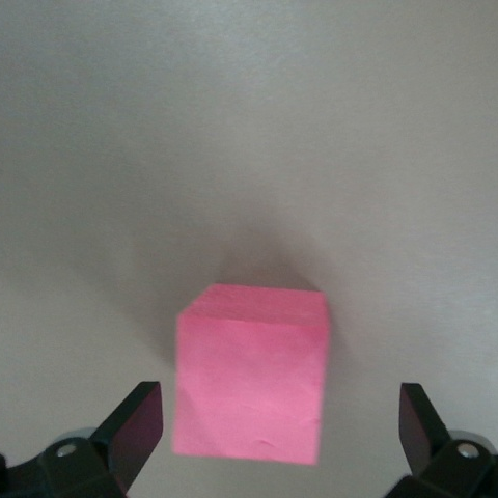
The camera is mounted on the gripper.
The gap from the gripper tips to the pink block at (253, 342) is around 3 centimetres.
